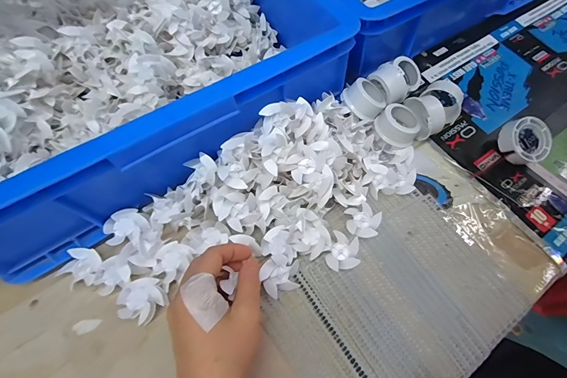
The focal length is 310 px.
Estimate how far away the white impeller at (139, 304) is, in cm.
29.0
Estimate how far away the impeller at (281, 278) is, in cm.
30.7
